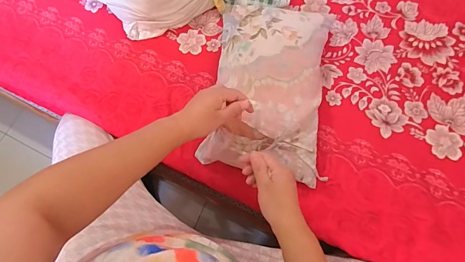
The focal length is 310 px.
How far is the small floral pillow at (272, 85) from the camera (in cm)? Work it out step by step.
Edges: (271, 7), (239, 167)
True size ≈ 33.6 cm
Size in the image = √((271 - 239)² + (167 - 7)²) = 163 px
Distance from the camera = focal length × true size / size in the image = 310 × 33.6 / 163 = 63.9 cm
